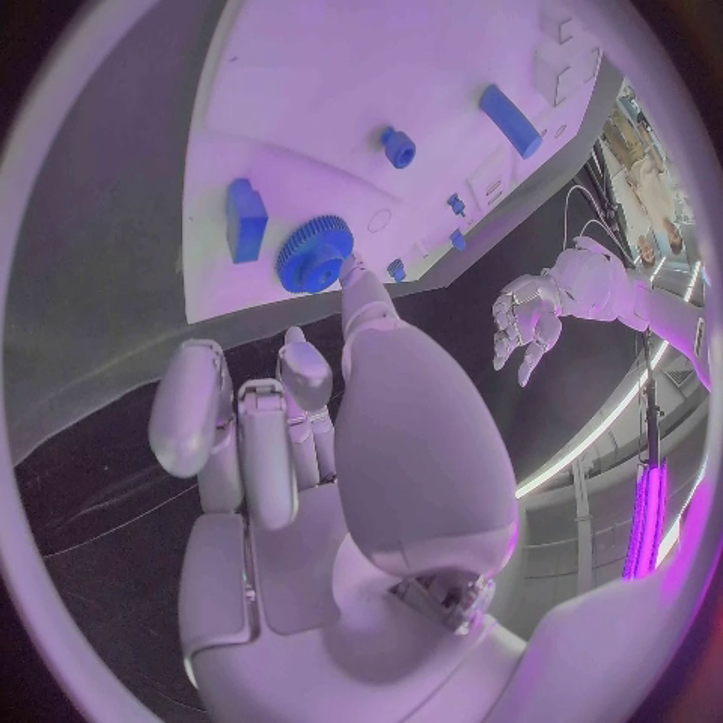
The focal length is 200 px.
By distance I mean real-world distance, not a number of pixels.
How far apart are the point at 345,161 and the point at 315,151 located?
0.02 meters

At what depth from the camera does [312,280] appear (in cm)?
14.3

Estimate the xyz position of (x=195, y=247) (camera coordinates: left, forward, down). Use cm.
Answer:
(8.5, 8.3, -4.9)

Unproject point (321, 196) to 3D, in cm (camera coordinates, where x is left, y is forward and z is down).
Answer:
(2.0, 10.8, -8.1)

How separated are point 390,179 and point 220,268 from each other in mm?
120

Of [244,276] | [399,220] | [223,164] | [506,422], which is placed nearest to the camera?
[223,164]

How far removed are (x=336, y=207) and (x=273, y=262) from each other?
0.06 m

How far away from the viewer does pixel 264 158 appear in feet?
0.23

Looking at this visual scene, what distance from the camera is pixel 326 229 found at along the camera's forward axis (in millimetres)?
123

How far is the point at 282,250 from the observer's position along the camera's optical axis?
12.8 centimetres

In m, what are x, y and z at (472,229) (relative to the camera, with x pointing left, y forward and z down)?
(-0.224, 0.318, -0.200)

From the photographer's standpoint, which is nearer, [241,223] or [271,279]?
[241,223]

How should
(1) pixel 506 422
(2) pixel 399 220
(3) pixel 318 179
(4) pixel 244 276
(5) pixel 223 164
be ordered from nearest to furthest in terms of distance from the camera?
(5) pixel 223 164
(3) pixel 318 179
(4) pixel 244 276
(2) pixel 399 220
(1) pixel 506 422

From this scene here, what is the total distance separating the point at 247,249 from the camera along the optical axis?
0.08m

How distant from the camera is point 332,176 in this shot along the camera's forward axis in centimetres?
9.9

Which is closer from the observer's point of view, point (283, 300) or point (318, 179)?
point (318, 179)

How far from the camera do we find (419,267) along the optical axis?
34.6 cm

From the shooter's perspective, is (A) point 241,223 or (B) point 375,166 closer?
(A) point 241,223

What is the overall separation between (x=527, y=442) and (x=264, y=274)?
143.8cm

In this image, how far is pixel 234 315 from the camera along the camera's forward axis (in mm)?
161

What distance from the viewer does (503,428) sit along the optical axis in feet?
3.21

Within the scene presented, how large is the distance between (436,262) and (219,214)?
1.300 feet

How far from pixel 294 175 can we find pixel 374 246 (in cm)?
12.4
